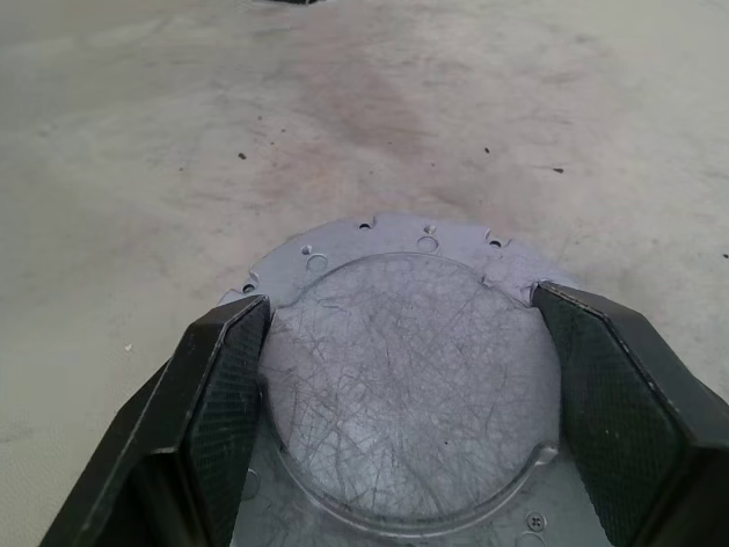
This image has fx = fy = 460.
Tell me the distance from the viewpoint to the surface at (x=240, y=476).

It's 7.7 cm away.

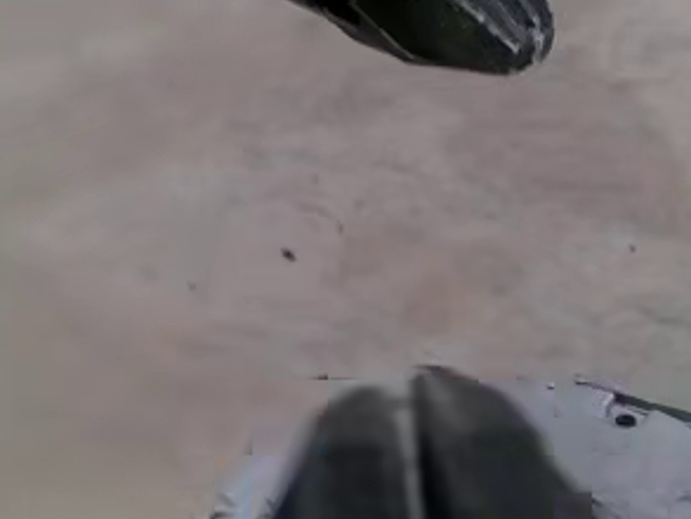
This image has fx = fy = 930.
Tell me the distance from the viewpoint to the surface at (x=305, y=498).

It's 7.3 cm away.

